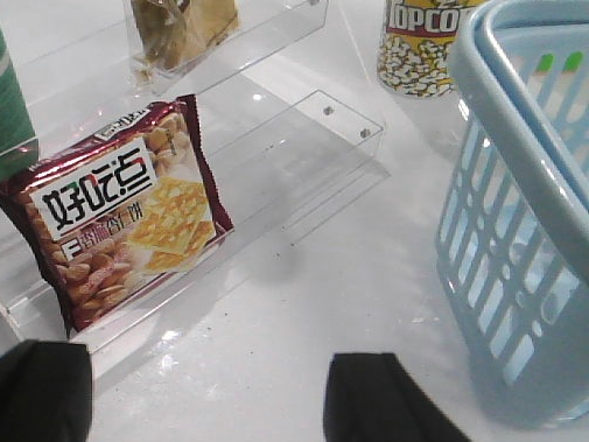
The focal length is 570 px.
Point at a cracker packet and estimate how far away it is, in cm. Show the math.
Location: (116, 215)
Opposite edges: (36, 259), (207, 164)
Size in the image = sqrt((207 - 36)^2 + (259 - 164)^2) = 196 px
Actual size ≈ 13.5 cm
Distance from the camera = focal length * actual size / size in the image = 570 * 13.5 / 196 = 39.3 cm
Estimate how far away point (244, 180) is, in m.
0.510
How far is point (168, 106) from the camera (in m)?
0.377
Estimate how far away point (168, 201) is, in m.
0.392
